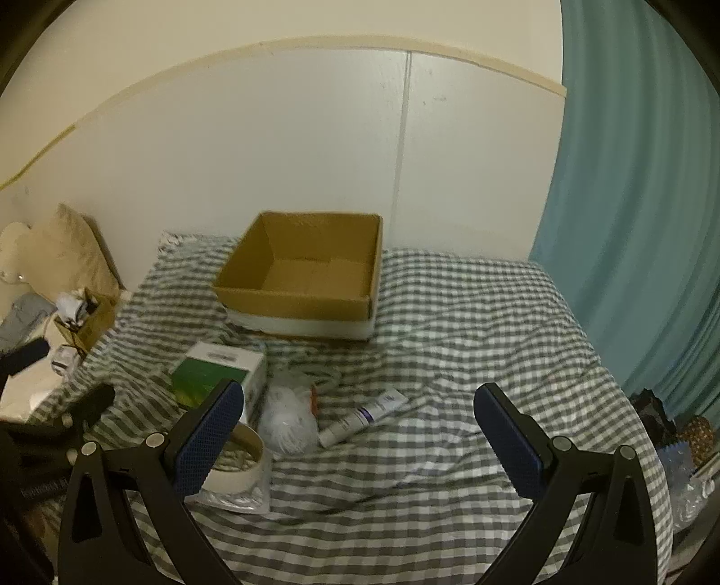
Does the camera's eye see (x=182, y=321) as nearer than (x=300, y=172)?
Yes

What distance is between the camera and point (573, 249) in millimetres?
554

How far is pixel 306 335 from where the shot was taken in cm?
38.1

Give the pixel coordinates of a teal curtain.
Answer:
[639, 203]

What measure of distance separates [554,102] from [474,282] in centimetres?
42.3

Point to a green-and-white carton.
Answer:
[216, 374]

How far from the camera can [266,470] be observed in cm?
22.5

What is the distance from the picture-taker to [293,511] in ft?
0.597

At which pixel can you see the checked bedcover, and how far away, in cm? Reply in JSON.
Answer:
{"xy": [473, 342], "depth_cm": 38.5}

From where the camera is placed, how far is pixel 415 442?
0.852 feet

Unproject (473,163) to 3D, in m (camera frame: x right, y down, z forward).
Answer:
(0.218, -0.260, 0.448)

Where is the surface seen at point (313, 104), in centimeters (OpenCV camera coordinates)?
(-8.1, -35.4, 40.5)

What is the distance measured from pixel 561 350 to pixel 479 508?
291 millimetres

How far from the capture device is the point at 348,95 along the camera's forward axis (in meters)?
0.394

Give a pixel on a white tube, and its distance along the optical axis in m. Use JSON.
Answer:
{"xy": [365, 416], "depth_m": 0.294}

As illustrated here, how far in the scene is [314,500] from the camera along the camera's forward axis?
0.194 m

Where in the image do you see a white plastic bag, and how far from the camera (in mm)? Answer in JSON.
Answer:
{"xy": [288, 419], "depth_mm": 261}

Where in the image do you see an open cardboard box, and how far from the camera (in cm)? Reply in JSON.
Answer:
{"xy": [306, 279], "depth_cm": 48.6}

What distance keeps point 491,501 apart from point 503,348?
9.36 inches

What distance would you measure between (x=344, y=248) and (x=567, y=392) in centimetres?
43.0

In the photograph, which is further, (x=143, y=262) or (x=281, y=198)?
(x=143, y=262)

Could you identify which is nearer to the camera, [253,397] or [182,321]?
[253,397]

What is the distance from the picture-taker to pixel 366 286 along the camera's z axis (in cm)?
47.0
